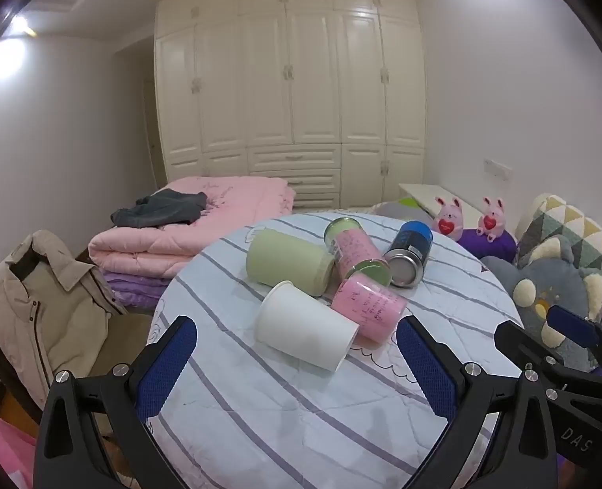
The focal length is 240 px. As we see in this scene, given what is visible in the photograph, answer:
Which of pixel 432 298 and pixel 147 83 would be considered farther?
pixel 147 83

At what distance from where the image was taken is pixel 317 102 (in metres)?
1.71

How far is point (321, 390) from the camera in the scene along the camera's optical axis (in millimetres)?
199

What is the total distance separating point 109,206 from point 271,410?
9.940 feet

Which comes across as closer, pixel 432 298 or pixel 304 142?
pixel 432 298

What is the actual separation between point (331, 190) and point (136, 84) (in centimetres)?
304.2

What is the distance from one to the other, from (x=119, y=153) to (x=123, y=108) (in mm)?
627

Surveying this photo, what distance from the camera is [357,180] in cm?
202.7

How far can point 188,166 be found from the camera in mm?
1919

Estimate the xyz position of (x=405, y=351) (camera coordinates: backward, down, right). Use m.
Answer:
(-0.097, 0.049, 0.048)

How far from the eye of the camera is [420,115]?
67.84 inches

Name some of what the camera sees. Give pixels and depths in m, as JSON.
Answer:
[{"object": "jar", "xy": [353, 247], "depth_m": 0.315}, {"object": "white cup", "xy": [306, 332], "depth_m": 0.207}, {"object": "pink cup", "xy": [369, 308], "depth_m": 0.231}, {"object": "can", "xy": [411, 253], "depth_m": 0.303}, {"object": "table", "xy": [261, 422], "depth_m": 0.167}, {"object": "green cup", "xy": [288, 263], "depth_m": 0.305}]

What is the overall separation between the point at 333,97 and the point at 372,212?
3.319 feet

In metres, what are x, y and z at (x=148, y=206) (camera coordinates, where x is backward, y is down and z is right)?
(-0.992, -0.186, -0.731)

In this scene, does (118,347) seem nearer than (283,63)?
Yes

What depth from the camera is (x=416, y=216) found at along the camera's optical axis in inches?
47.72

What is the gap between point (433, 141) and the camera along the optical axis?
5.565ft

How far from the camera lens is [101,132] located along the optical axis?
5.993 feet
